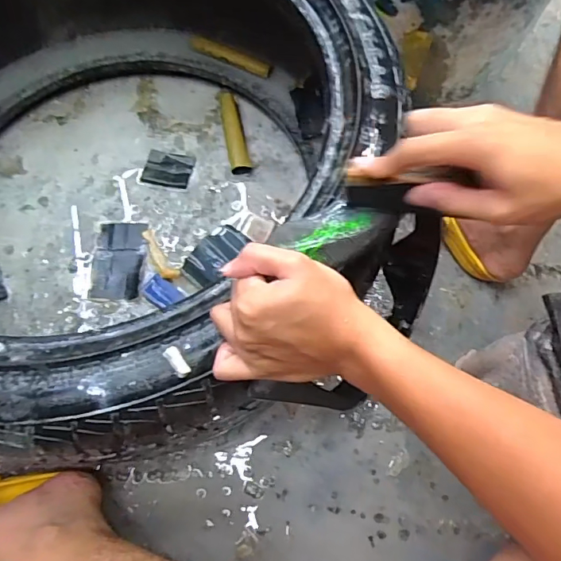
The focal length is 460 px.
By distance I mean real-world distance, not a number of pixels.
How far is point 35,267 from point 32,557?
1.222 ft

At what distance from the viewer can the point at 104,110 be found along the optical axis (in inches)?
29.53

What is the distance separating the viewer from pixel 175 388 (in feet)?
1.141

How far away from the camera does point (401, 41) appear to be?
605 millimetres

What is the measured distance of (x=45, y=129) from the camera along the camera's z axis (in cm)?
73.4

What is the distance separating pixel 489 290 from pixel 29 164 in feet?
2.314

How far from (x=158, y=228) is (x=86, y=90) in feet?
0.959

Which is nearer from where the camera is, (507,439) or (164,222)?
(507,439)

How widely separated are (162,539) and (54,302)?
0.333 metres

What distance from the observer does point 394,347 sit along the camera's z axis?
0.971 ft

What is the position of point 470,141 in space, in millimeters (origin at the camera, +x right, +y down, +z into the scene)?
(112, -82, 272)

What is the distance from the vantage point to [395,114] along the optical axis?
44.9 cm

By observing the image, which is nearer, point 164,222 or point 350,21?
point 350,21

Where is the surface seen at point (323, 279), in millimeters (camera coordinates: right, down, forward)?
(29, -1, 311)

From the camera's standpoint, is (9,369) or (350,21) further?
(350,21)

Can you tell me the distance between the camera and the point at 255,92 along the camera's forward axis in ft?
2.404

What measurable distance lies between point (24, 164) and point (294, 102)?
1.398ft

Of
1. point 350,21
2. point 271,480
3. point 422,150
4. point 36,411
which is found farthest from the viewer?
point 271,480

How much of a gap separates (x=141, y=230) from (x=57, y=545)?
40.2 centimetres

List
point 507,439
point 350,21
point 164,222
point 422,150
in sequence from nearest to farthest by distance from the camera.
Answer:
point 507,439, point 422,150, point 350,21, point 164,222

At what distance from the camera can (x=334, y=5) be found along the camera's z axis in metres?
0.502

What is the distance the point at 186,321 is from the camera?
0.363 m

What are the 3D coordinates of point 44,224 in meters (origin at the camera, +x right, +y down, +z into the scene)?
(-0.343, -0.081, 0.676)
